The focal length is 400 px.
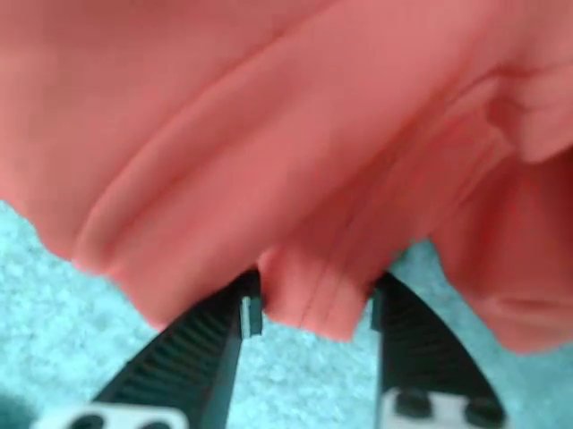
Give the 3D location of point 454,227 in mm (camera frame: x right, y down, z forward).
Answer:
(43, 3, 102)

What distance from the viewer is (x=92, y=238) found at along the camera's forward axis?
3.87 inches

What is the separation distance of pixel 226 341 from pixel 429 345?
4.7cm

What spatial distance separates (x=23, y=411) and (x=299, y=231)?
0.121m

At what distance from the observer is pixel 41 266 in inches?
4.70

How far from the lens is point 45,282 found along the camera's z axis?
0.121 meters

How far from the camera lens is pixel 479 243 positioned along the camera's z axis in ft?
0.326

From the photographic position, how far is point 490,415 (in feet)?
0.242

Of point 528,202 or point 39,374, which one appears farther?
point 39,374

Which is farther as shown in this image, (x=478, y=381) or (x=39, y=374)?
(x=39, y=374)

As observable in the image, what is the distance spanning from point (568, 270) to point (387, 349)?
1.61 inches

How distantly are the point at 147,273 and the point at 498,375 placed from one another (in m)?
0.121

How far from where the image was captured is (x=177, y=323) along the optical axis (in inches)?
3.99

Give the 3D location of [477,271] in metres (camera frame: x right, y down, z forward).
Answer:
(0.047, 0.014, 0.098)

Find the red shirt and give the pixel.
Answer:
(269,135)

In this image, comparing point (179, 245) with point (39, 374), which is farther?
point (39, 374)

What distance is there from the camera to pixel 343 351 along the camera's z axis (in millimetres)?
134

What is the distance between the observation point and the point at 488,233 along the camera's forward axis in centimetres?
9.7
